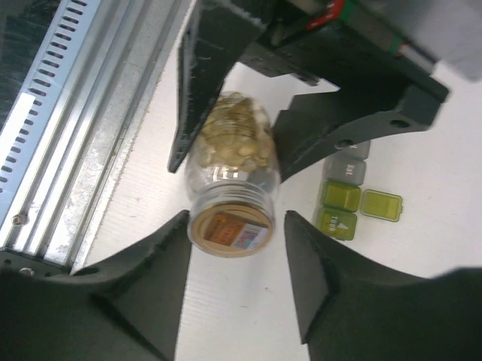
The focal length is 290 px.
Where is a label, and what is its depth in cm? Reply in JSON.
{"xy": [228, 229], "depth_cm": 12.8}
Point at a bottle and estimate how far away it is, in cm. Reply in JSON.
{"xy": [231, 174], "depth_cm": 13.3}
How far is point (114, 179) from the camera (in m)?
0.305
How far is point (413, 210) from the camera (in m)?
0.336
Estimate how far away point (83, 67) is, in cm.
31.2
